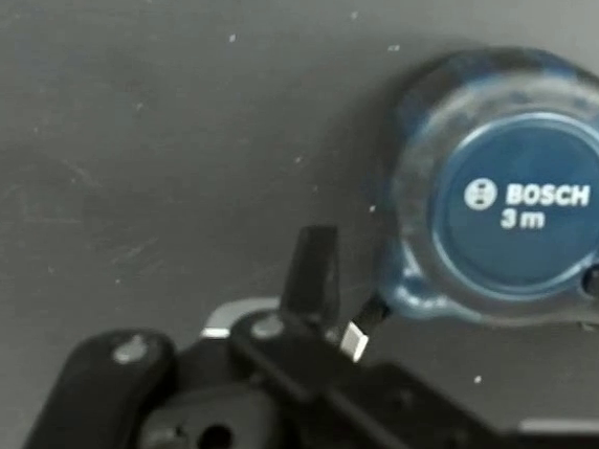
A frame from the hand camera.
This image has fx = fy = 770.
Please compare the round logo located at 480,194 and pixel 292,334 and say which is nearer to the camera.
I'd say pixel 292,334.

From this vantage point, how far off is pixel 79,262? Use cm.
Maybe 19.6 cm.

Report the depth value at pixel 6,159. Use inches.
About 7.4 in from the camera.

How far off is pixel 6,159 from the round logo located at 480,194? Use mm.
Close to 110 mm.

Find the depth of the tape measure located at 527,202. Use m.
It's 0.152 m away.

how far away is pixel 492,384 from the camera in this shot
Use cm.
20.7 cm from the camera.

